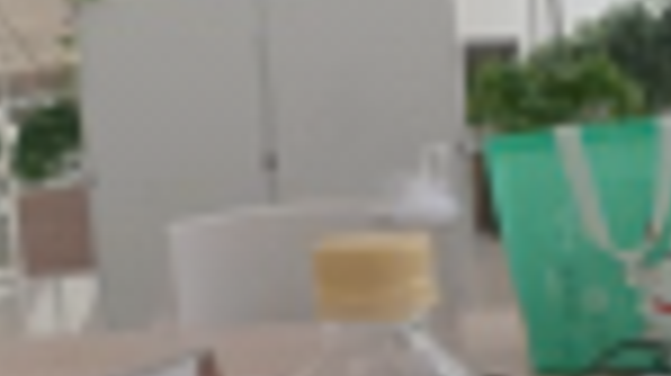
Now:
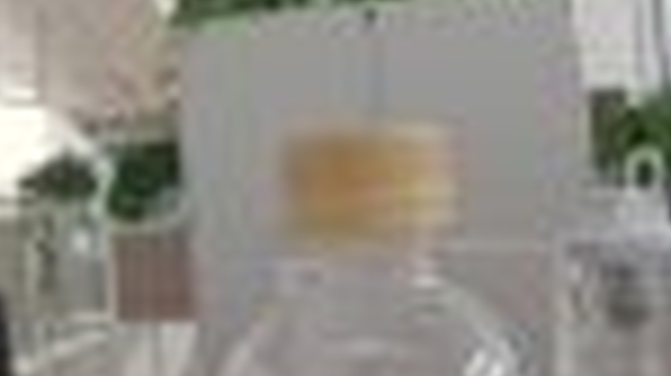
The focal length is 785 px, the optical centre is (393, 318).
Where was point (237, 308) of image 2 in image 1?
[137, 264]
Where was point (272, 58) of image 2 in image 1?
[166, 23]
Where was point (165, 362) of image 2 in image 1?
[67, 311]
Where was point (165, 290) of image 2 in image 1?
[67, 246]
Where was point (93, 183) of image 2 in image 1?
out of view
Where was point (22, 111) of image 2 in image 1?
out of view
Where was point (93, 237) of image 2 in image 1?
out of view
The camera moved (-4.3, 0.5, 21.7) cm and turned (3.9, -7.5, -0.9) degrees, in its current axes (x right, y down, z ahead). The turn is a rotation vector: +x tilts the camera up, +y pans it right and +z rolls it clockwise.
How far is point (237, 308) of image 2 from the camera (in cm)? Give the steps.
Same point in image 1: (137, 264)
Lens distortion: too large to triangulate
Depth ≈ 308.0 cm
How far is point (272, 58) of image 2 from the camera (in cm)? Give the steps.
Same point in image 1: (166, 23)
Lens distortion: too large to triangulate
Depth ≈ 293.3 cm
